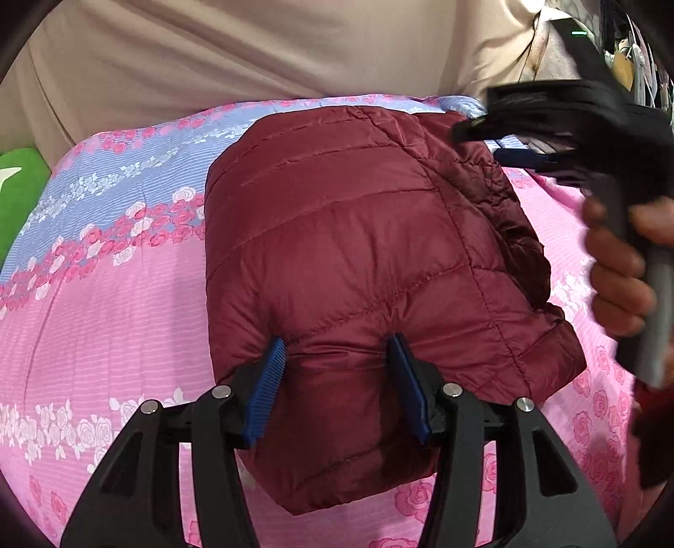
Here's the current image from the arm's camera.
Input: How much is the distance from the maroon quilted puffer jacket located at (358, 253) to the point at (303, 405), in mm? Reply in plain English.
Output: The segment joining the maroon quilted puffer jacket located at (358, 253) and the point at (303, 405) has a length of 84 millimeters.
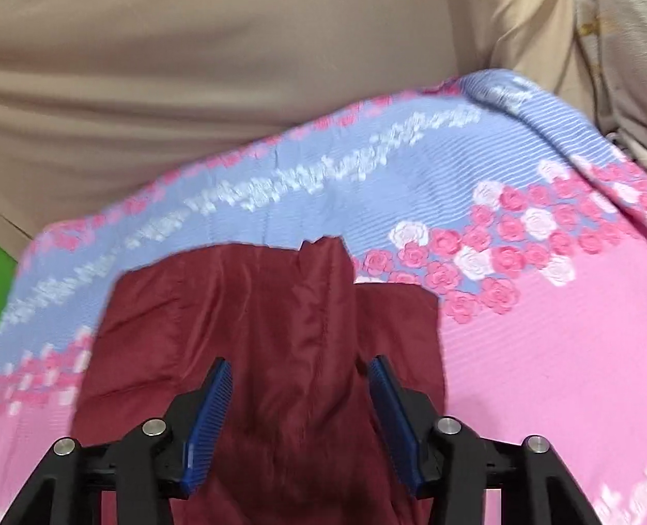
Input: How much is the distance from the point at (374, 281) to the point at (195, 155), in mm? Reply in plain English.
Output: The segment joining the point at (374, 281) and the point at (195, 155) has a length of 391 millimeters.
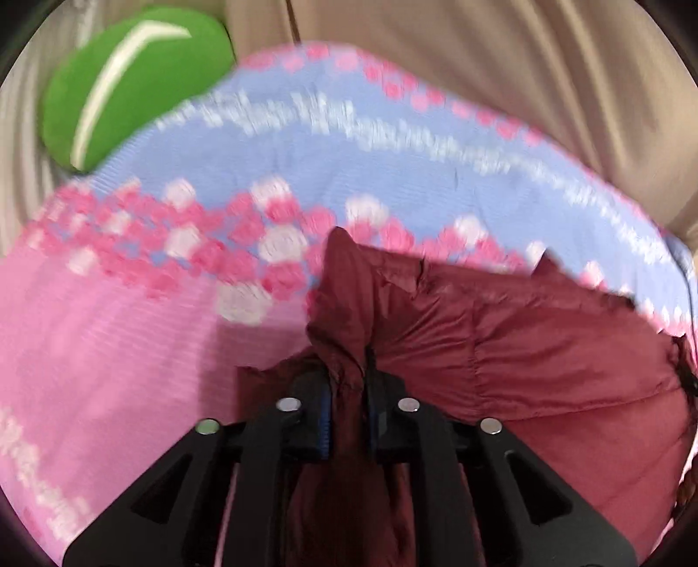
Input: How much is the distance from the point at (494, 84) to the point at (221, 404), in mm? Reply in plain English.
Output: The segment joining the point at (494, 84) and the point at (221, 404) has a length of 495 millimeters.
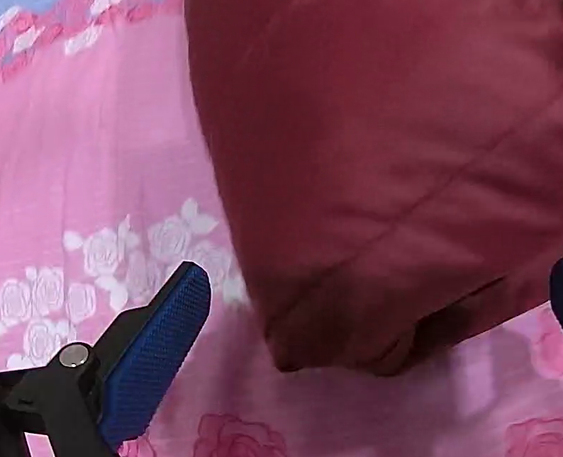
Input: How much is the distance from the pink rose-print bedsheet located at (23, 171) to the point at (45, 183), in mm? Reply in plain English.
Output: The segment joining the pink rose-print bedsheet located at (23, 171) and the point at (45, 183) has a length of 28 millimeters.
